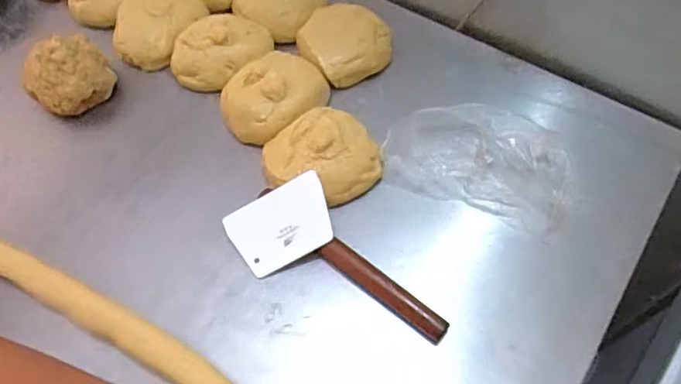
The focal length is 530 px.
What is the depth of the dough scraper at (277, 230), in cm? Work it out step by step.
Edge pixels: (233, 246), (324, 195)
Physical span ≈ 12.9 cm
Apparent span = √((324 - 233)² + (246 - 195)²) = 104 px
Distance from the camera = focal length × physical span / apparent span = 530 × 12.9 / 104 = 65.7 cm
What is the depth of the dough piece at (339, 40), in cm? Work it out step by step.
Edge pixels: (315, 10), (379, 72)
Physical span ≈ 13.7 cm
Apparent span = √((379 - 315)² + (72 - 10)²) = 89 px
Distance from the camera = focal length × physical span / apparent span = 530 × 13.7 / 89 = 81.6 cm
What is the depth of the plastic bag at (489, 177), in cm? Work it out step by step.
Edge pixels: (388, 130), (572, 197)
Physical span ≈ 25.3 cm
Apparent span = √((572 - 388)² + (197 - 130)²) = 196 px
Distance from the camera = focal length × physical span / apparent span = 530 × 25.3 / 196 = 68.4 cm
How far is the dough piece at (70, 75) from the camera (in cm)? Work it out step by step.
Edge pixels: (22, 76), (117, 76)
Physical span ≈ 13.8 cm
Apparent span = 117 - 22 = 95 px
Distance from the camera = focal length × physical span / apparent span = 530 × 13.8 / 95 = 77.0 cm
